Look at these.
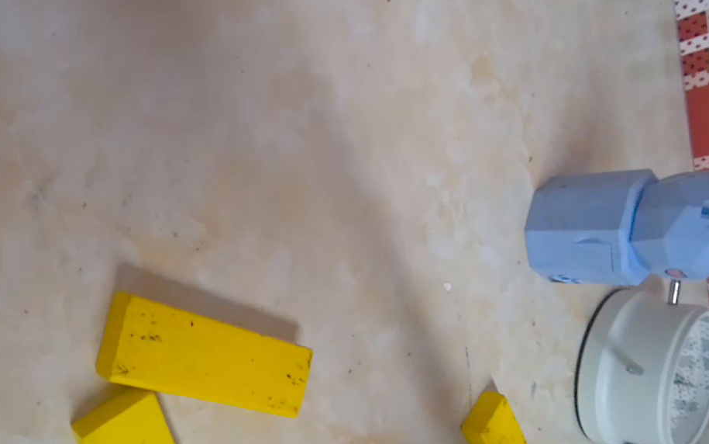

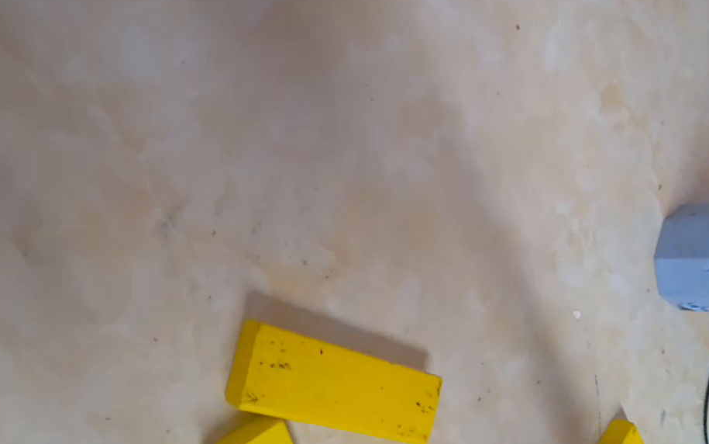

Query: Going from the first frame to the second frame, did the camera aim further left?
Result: yes
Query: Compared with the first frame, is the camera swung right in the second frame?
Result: no
